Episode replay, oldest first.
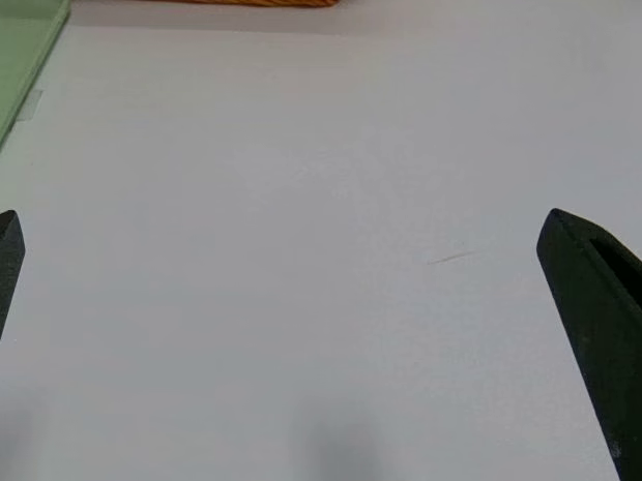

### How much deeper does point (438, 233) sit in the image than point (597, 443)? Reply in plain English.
Around 7.0 cm, I think.

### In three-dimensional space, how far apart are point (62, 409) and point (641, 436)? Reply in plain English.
Close to 16.3 cm.

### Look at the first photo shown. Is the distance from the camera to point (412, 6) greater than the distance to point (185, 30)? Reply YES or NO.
YES

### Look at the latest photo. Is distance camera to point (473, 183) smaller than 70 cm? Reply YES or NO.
YES

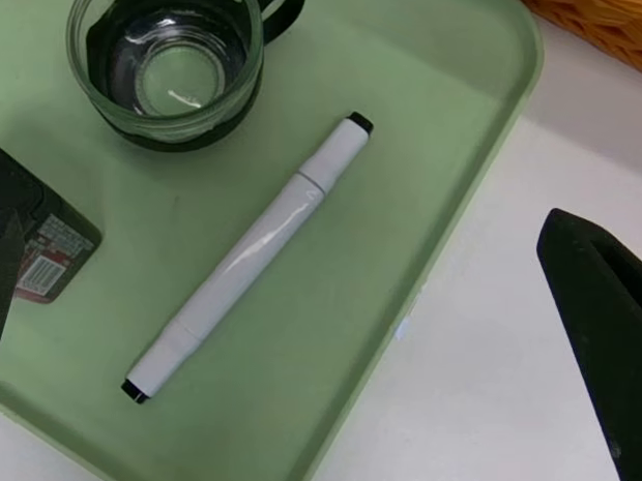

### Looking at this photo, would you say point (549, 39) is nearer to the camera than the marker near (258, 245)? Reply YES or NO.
NO

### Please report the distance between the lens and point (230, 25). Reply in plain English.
Around 28.6 cm.

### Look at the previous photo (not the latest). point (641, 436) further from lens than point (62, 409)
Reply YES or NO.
NO

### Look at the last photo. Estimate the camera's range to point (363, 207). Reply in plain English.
That's 30.1 cm.

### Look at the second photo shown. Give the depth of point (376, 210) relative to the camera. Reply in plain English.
Somewhere near 30.1 cm.

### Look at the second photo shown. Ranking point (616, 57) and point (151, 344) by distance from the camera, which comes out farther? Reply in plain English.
The more distant is point (616, 57).

